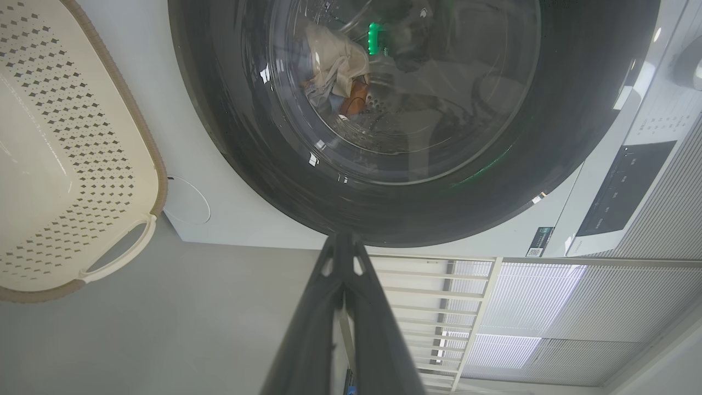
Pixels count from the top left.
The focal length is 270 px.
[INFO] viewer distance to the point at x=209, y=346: 617 millimeters
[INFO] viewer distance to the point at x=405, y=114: 413 millimeters
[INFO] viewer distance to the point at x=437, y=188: 364 millimeters
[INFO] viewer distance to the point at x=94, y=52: 274 millimeters
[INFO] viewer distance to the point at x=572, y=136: 283 millimeters
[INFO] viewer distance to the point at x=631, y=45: 224 millimeters
